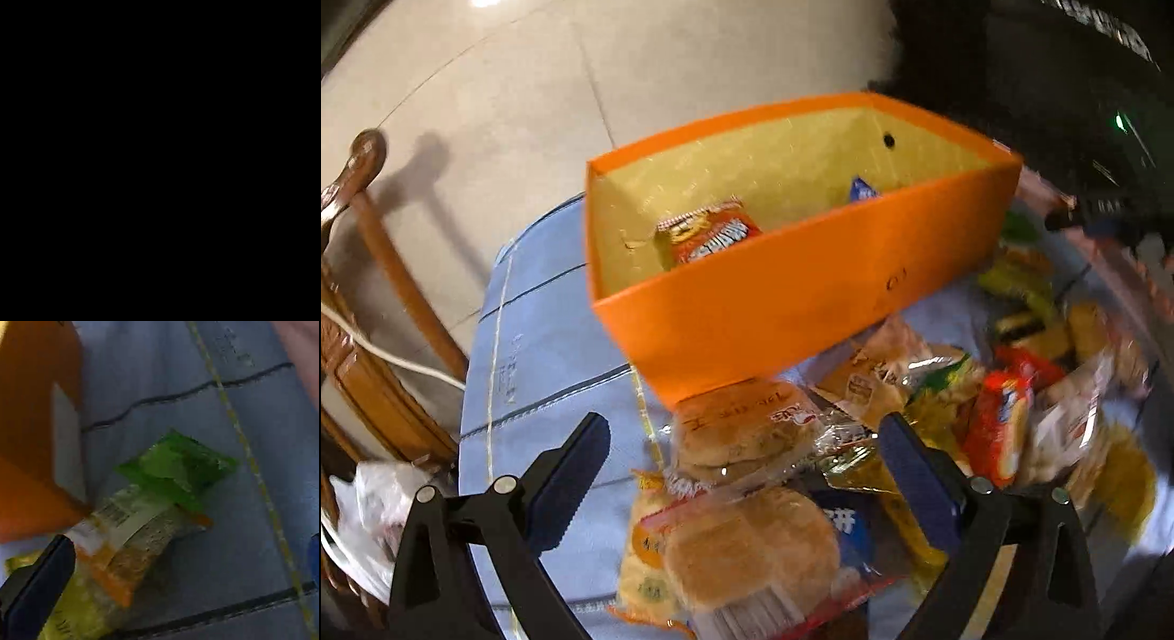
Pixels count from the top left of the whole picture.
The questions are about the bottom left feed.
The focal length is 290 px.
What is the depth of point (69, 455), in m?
0.18
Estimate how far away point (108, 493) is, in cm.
19.9
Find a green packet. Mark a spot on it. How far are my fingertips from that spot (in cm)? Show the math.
Where the fingertips would meet: pixel (193, 533), depth ≈ 12.9 cm
Green packet: pixel (177, 468), depth ≈ 17.3 cm
Ahead = object depth - fingertip depth = 17.3 - 12.9 = 4.4 cm
Right of the fingertips ≈ -0.9 cm
Down from the fingertips ≈ -2.8 cm
Straight-line distance = √(ahead² + right² + down²) = √(4.4² + (-0.9)² + (-2.8)²) = 5.3 cm
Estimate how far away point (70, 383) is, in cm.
21.9
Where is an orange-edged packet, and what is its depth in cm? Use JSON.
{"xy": [125, 534], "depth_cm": 15.7}
